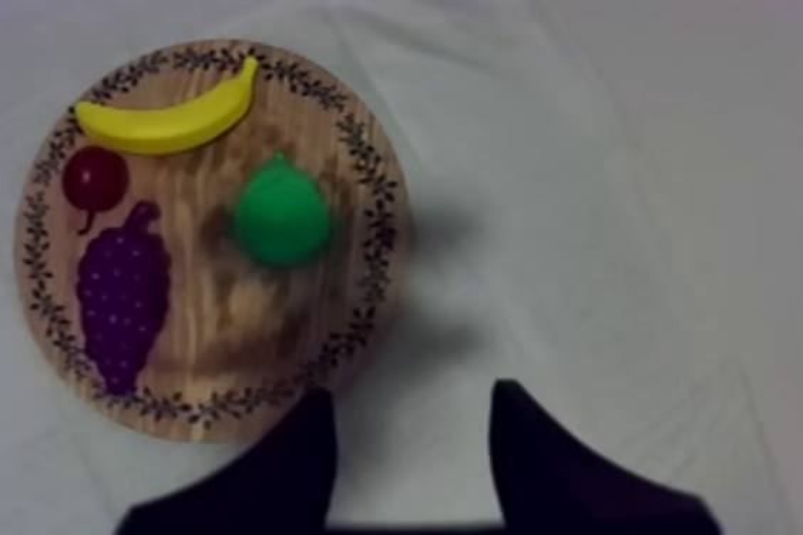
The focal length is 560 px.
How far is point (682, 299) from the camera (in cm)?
46.2
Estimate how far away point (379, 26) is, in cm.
43.1
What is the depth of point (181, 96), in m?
0.38
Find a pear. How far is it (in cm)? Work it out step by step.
Pixel: (281, 214)
Edges: (247, 182), (318, 253)
Span in the image = √((318 - 247)² + (253 - 182)²) = 100 px
Physical span ≈ 6.6 cm
Distance from the camera = focal length · physical span / span in the image = 560 · 6.6 / 100 = 37.0 cm
